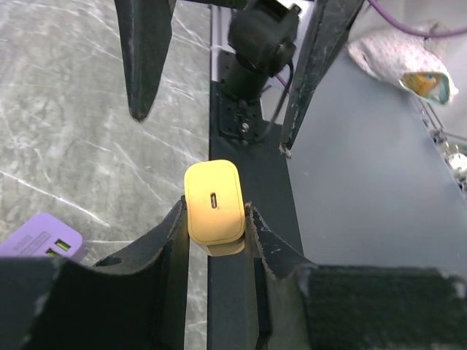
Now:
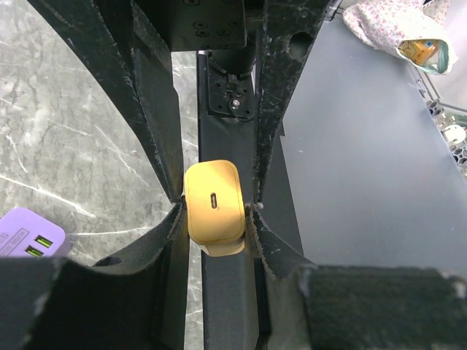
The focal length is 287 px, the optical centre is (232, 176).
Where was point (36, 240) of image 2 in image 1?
[55, 243]
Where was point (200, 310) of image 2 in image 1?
[204, 321]
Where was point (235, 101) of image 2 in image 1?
[244, 124]
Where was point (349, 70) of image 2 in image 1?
[354, 99]
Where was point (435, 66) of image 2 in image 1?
[437, 97]
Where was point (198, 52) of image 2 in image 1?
[211, 79]
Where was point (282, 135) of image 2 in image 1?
[289, 158]
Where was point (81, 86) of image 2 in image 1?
[103, 106]
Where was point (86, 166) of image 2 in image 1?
[104, 179]
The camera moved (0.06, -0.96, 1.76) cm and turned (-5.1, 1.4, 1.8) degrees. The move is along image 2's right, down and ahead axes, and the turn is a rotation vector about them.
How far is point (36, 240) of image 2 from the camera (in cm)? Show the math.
In image 1: (55, 243)
Lens distortion: small
With the camera's turn undone = (55, 243) rotated by (5.1, -1.4, -1.8) degrees = (50, 223)
Disparity in y = 223 − 240 = -17 px
Pixels from centre = 223 − 176 = 47 px
Depth = (focal length × move down − pixels from centre × move ahead) ÷ disparity = (287 × (-0.96) − 47 × 1.76) ÷ (-17) = (-275.52 − 82.72) ÷ (-17) = -358.24 ÷ (-17) = 21.1 cm
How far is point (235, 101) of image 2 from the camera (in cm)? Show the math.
In image 1: (244, 124)
Lens distortion: small
With the camera's turn undone = (244, 124) rotated by (5.1, -1.4, -1.8) degrees = (235, 97)
Disparity in y = 97 − 101 = -4 px, too small to triangulate
Depth by eye ≈ 39.8 cm
